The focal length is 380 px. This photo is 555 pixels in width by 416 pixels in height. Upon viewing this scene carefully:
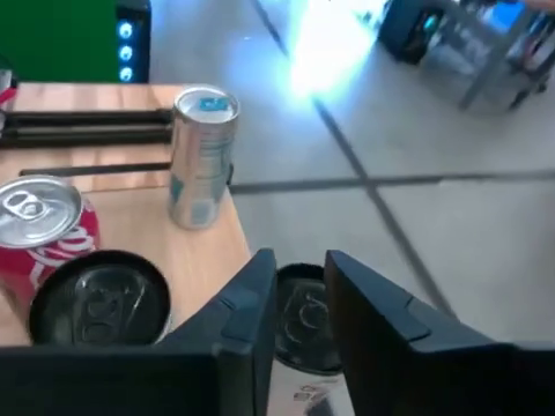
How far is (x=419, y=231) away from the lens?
1.930 metres

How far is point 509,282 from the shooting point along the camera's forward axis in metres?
1.826

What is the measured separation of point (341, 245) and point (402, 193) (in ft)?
1.963

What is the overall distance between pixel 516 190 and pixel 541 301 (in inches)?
33.41

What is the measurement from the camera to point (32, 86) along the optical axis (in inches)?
27.54

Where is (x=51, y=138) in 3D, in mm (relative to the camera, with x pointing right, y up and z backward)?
(-368, 114, -601)

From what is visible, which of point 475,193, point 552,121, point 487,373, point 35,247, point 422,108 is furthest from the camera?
point 552,121

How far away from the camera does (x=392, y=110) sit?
2731 mm

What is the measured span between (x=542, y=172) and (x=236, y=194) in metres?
2.187

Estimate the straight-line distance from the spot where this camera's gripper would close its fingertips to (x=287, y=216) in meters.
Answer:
1.679

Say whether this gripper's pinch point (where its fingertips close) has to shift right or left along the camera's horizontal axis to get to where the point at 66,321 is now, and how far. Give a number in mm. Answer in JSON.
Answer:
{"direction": "left", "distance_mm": 90}

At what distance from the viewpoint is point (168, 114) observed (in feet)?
2.324

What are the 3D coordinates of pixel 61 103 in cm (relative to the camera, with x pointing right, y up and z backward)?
(-40.1, 19.4, -68.6)

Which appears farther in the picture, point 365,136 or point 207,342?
point 365,136

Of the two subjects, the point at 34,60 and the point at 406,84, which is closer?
the point at 34,60

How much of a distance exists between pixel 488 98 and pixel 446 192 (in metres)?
1.533

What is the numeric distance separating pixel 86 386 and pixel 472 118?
333.5 centimetres

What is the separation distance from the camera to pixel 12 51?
4.377 feet

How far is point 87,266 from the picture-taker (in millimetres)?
158

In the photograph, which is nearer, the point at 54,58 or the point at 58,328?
the point at 58,328

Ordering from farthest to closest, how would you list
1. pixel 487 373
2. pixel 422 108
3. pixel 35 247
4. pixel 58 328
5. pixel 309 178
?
pixel 422 108, pixel 309 178, pixel 35 247, pixel 58 328, pixel 487 373

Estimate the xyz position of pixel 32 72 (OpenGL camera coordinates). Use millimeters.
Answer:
(-935, 520, -1406)

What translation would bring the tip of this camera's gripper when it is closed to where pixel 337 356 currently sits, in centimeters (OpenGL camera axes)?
(1.6, -4.5, -4.8)

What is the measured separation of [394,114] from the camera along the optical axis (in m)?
2.699

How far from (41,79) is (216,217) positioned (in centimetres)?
145.1

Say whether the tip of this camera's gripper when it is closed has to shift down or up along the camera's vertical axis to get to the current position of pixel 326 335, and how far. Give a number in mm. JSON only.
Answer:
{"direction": "down", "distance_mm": 38}

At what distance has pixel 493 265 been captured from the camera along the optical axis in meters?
1.888
